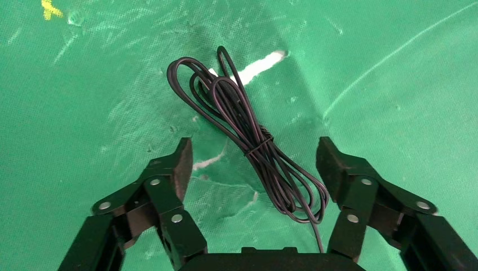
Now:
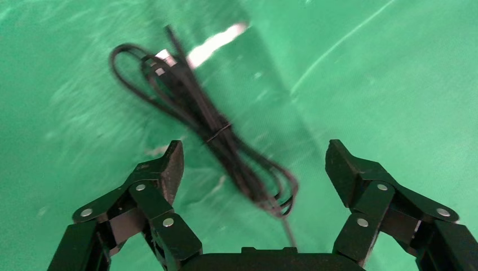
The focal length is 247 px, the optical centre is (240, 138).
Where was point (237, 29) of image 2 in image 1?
[276, 57]
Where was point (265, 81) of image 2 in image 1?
[300, 105]
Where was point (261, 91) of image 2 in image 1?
[296, 114]
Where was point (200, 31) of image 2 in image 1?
[242, 58]
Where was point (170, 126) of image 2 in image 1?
[212, 143]
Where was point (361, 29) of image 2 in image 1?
[390, 59]
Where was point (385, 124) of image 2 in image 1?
[410, 148]
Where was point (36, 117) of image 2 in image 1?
[93, 132]
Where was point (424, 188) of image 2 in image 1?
[447, 210]
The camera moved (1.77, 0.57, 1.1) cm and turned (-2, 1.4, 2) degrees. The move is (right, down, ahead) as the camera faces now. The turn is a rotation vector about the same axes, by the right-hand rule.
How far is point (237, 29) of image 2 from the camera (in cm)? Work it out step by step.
In image 1: (276, 57)
Lens distortion: small
Without the rotation = (276, 57) rotated by (2, -1.4, -2) degrees = (267, 46)
Disparity in x = 267 − 237 = 30 px
Pixels from centre = 267 − 240 = 27 px
Depth = (focal length × move right − pixels from centre × move ahead) ÷ disparity = (247 × 1.77 − 27 × 1.1) ÷ 30 = (437.19 − 29.7) ÷ 30 = 407.49 ÷ 30 = 13.6 cm
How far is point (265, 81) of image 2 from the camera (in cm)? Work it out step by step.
In image 1: (300, 105)
Lens distortion: small
Without the rotation = (300, 105) rotated by (2, -1.4, -2) degrees = (293, 94)
Disparity in x = 293 − 265 = 28 px
Pixels from centre = 293 − 240 = 53 px
Depth = (focal length × move right − pixels from centre × move ahead) ÷ disparity = (247 × 1.77 − 53 × 1.1) ÷ 28 = (437.19 − 58.3) ÷ 28 = 378.89 ÷ 28 = 13.5 cm
